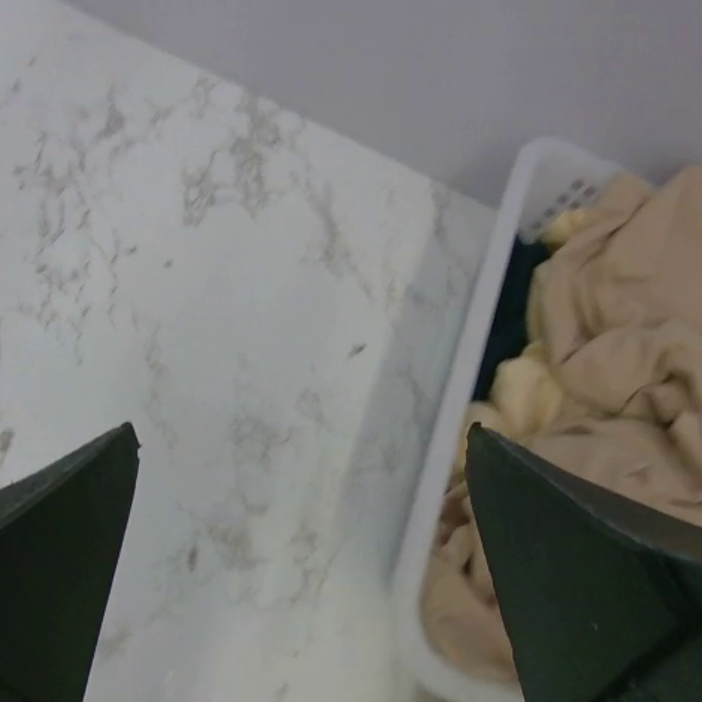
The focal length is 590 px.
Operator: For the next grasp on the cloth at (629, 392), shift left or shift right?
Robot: right
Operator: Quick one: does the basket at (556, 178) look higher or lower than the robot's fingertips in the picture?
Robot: higher
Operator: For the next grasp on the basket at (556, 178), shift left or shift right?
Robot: right
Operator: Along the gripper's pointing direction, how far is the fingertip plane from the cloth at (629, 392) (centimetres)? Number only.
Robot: 12.1
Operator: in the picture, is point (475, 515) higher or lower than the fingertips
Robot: lower
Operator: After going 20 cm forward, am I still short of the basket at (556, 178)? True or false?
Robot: true
